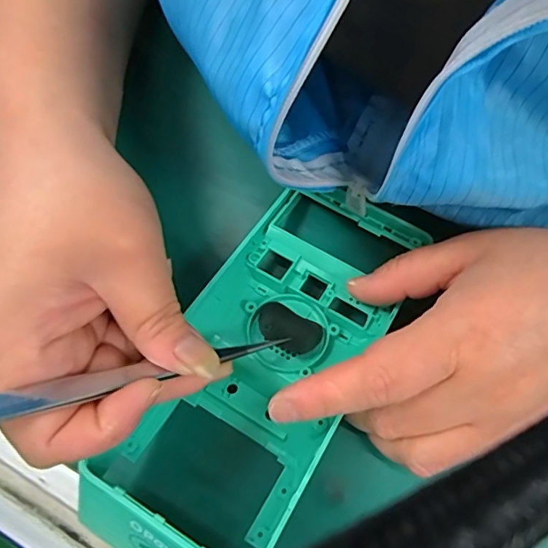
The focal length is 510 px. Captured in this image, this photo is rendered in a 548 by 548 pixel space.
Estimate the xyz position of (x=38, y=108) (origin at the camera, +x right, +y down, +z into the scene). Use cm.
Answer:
(-8.7, -6.2, 19.4)

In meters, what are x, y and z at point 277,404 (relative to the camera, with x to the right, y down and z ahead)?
(0.002, 0.048, 0.193)

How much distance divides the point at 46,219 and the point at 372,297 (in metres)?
0.133

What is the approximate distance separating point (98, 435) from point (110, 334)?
4.7 cm

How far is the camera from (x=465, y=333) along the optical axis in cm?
18.1

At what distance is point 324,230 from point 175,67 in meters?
0.135

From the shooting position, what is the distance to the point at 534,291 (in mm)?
185

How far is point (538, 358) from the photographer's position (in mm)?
183

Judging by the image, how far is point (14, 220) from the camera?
0.583 feet

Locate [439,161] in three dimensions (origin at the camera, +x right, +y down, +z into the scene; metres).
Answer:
(0.060, -0.041, 0.178)

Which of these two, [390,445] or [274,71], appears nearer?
[274,71]

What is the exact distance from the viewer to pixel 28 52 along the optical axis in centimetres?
20.4

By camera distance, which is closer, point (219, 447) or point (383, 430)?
point (383, 430)

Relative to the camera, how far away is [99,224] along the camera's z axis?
0.178m

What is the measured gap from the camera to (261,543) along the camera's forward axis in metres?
0.221

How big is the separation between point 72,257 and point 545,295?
16.8cm

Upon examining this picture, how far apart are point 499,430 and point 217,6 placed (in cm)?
18.4

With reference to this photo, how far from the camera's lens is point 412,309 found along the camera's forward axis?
227 millimetres

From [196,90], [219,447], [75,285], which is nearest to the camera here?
[75,285]

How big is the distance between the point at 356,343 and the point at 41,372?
132 mm

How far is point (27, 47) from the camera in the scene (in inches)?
8.12

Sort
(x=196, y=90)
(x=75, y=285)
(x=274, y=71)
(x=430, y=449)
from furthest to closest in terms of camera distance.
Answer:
(x=196, y=90) → (x=430, y=449) → (x=75, y=285) → (x=274, y=71)

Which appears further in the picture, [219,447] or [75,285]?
[219,447]
